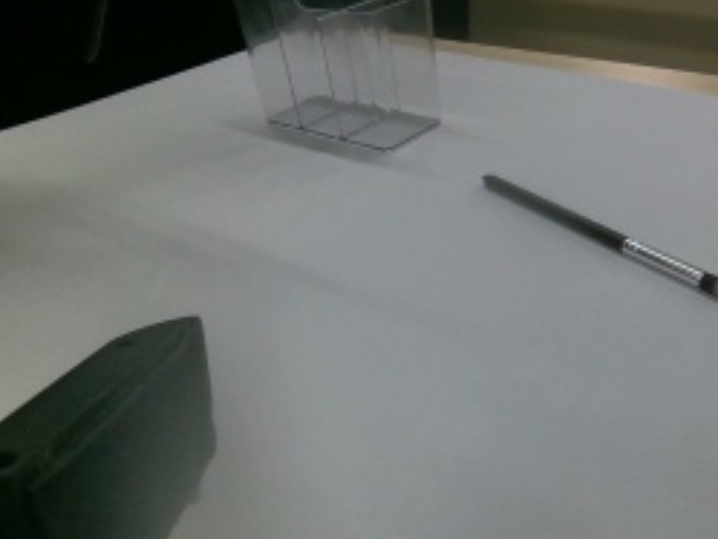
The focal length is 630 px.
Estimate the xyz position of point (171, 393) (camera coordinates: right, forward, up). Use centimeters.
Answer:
(-2.2, 8.0, -1.5)

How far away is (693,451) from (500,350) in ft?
0.259

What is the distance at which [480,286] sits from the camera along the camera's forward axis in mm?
271

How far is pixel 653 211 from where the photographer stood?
29.7cm

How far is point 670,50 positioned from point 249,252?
1.401m

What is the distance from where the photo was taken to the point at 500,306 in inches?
10.12

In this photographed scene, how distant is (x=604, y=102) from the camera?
0.421 meters

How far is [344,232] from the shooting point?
331mm

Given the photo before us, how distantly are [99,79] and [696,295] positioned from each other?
2.705 ft

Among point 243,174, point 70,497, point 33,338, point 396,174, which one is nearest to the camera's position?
point 70,497

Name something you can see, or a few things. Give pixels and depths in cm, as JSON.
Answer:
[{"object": "organizer", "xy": [341, 50], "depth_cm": 38.6}]

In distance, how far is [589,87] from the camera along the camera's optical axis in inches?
17.54

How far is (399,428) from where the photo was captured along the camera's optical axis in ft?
0.701

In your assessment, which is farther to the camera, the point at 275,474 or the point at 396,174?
the point at 396,174

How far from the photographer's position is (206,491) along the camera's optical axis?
0.208 meters

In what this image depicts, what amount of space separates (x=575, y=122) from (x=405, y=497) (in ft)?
0.972

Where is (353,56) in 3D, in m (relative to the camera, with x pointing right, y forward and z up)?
(-0.002, 0.383, 0.127)

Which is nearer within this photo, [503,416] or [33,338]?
[503,416]
